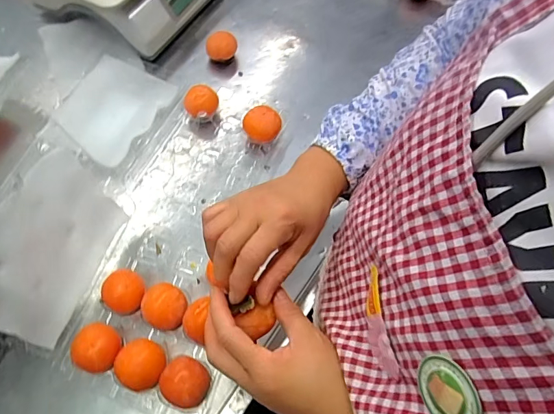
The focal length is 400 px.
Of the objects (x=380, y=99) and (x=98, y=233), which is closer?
(x=380, y=99)

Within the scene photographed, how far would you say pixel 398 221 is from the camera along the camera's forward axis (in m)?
0.264

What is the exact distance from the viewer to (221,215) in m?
0.333

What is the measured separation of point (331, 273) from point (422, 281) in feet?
0.475

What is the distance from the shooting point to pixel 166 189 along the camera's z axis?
22.62 inches

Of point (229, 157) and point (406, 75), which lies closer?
point (406, 75)

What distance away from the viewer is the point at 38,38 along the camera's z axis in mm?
715

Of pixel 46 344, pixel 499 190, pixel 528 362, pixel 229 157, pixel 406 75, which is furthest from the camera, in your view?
pixel 229 157

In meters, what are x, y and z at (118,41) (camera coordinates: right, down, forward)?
(-0.276, -0.288, 0.672)

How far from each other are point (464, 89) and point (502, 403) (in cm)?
16.7

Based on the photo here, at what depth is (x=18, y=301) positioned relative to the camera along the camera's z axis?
401 millimetres

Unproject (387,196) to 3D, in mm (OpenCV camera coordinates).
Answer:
(77, -8, 292)

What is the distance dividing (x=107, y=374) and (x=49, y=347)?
0.073 metres

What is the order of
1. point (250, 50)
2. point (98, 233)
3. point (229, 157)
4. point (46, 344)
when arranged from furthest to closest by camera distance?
point (250, 50) > point (229, 157) > point (98, 233) > point (46, 344)

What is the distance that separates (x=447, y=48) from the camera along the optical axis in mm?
378

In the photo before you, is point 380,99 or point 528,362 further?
point 380,99

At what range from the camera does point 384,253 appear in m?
0.269

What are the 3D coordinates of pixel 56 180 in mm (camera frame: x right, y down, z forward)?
(-237, -28, 410)

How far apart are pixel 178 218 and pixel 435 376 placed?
15.94 inches

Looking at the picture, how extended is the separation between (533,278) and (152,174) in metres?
0.500

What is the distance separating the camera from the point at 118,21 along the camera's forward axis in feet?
2.027

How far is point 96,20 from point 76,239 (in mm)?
436

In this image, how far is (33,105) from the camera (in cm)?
65.4
